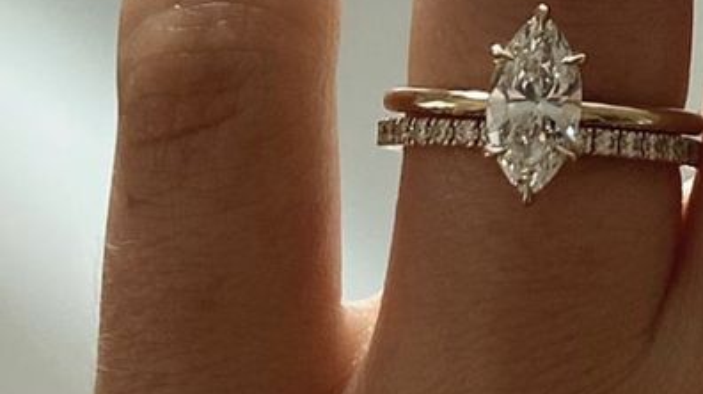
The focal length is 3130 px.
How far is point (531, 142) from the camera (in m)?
0.191
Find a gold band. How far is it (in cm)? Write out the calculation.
Location: (583, 137)
Opposite edges: (377, 126), (696, 148)
Size in the image = sqrt((696 - 377)^2 + (148 - 126)^2) = 320 px
Physical size: about 2.0 cm
Depth = focal length * physical size / size in the image = 3130 * 2.0 / 320 = 19.6 cm
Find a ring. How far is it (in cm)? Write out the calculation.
Location: (537, 114)
Opposite edges: (387, 103), (700, 128)
Size in the image = sqrt((700 - 387)^2 + (128 - 103)^2) = 314 px
Physical size: about 1.9 cm
Depth = focal length * physical size / size in the image = 3130 * 1.9 / 314 = 18.9 cm
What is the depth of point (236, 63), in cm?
19.9
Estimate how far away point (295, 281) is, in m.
0.201
